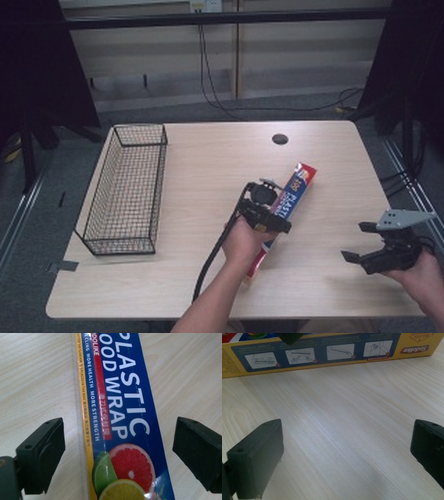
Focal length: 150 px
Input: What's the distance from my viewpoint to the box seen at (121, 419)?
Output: 3.6in
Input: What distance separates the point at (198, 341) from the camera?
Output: 8.2in
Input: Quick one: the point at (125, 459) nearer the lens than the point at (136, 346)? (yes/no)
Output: yes
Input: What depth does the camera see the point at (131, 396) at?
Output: 3.9in
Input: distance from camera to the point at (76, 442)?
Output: 5.4in
